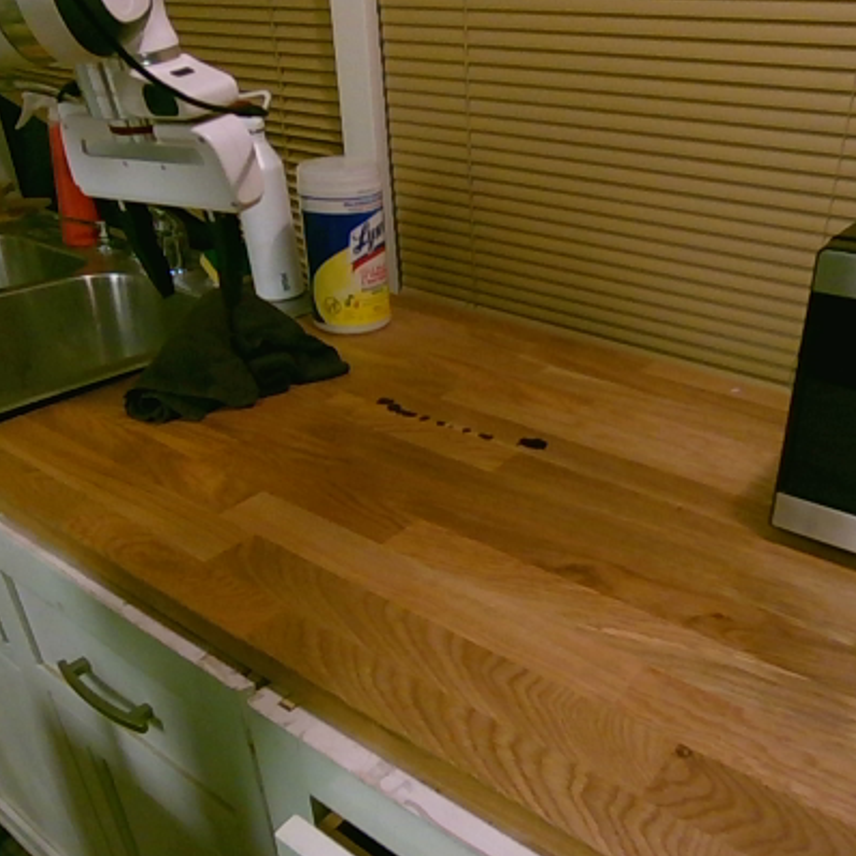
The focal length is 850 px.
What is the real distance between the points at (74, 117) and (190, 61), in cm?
12.6
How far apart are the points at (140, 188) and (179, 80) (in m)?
0.12
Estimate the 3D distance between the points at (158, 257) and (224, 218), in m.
0.11
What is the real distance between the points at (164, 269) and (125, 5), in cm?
27.4
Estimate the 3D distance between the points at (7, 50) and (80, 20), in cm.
6.3
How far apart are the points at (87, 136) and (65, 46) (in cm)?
18.0
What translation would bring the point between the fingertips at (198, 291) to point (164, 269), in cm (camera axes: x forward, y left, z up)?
0.6, 3.6, 2.3
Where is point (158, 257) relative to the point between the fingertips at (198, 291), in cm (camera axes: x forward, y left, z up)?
-0.4, 3.8, 3.3
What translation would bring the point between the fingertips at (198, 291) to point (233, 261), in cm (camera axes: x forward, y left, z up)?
-4.1, -4.7, 1.8
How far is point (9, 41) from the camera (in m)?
0.59
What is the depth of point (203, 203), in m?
0.74
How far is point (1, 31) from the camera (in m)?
0.58
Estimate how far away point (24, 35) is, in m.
0.58
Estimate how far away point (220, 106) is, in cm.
69.9
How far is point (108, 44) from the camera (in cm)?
60.5
